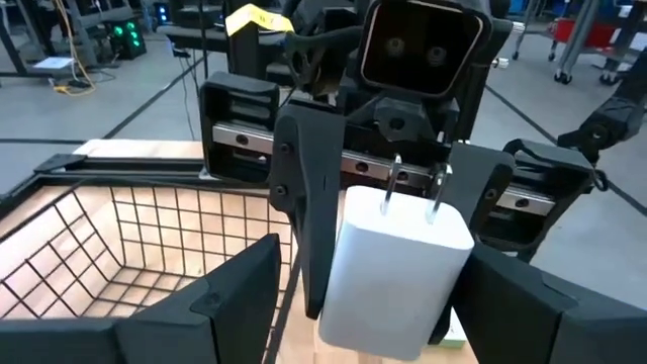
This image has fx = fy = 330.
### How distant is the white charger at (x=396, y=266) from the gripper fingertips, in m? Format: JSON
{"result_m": 0.025}

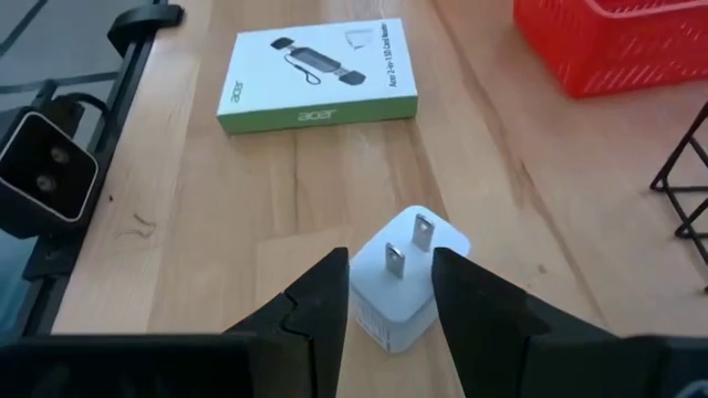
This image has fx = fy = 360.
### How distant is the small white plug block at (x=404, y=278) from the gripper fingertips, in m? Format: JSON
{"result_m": 0.009}

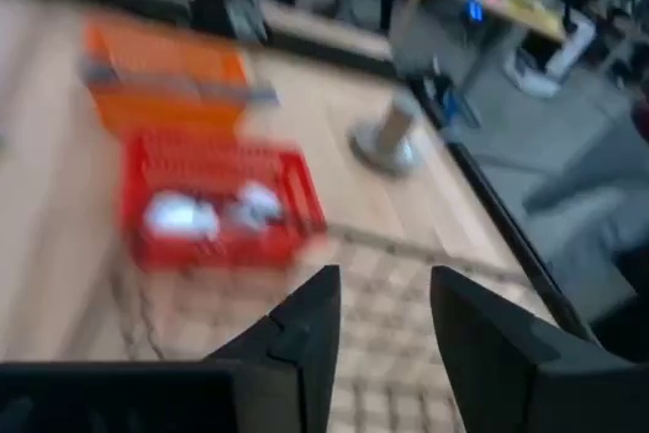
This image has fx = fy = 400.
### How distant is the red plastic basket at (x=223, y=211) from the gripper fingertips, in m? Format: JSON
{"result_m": 0.260}

